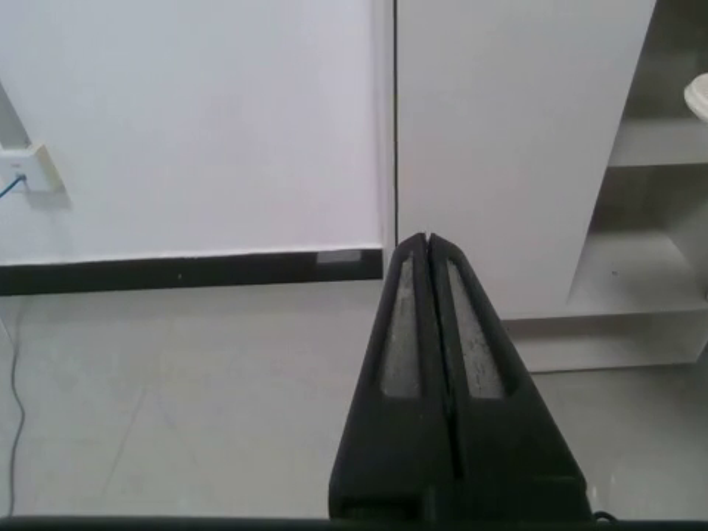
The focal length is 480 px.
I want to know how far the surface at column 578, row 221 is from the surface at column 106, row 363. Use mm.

Just about 720mm.

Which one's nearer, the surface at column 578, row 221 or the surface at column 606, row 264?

The surface at column 578, row 221 is closer.

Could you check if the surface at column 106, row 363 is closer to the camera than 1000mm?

Yes

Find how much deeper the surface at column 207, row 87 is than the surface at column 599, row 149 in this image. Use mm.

The surface at column 207, row 87 is 209mm farther back.

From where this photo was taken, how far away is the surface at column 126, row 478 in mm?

Somewhere near 641mm.

